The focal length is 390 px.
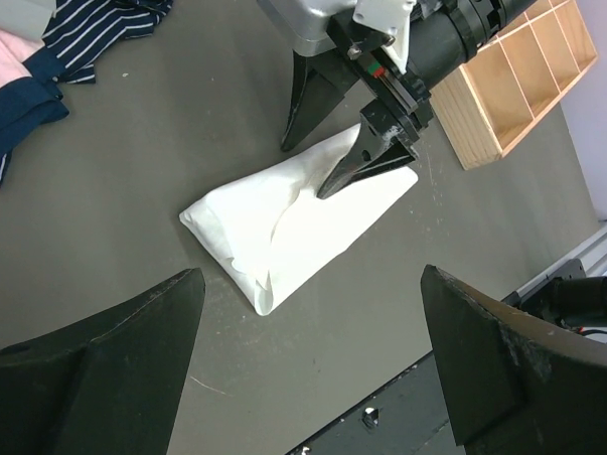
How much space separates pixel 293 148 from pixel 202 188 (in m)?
0.09

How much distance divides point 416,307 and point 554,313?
23.8 centimetres

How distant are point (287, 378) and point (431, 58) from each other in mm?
235

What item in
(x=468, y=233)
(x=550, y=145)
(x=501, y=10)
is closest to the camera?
(x=501, y=10)

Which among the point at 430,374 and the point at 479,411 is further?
the point at 430,374

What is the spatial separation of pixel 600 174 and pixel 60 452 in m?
0.87

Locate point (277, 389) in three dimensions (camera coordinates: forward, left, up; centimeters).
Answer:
(28.5, 1.9, -11.7)

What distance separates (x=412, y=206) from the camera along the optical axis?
1.317ft

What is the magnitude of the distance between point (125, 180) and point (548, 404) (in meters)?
0.25

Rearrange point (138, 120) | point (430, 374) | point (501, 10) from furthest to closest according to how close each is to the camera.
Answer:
1. point (430, 374)
2. point (138, 120)
3. point (501, 10)

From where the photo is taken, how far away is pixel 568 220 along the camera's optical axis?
0.60 meters

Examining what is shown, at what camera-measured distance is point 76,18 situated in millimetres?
236

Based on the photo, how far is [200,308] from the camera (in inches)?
5.76

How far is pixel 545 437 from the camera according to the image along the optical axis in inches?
2.72

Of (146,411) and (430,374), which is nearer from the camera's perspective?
(146,411)

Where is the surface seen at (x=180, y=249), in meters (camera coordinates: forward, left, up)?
(0.264, 0.082, -0.014)

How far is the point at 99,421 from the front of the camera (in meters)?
0.08

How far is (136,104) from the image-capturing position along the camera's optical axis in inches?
10.42

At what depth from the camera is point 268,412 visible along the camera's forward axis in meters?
0.28

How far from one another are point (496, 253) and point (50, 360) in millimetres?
492

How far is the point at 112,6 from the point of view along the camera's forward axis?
25.1 centimetres

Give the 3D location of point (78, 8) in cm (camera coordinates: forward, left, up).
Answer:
(23.6, 13.6, 13.2)
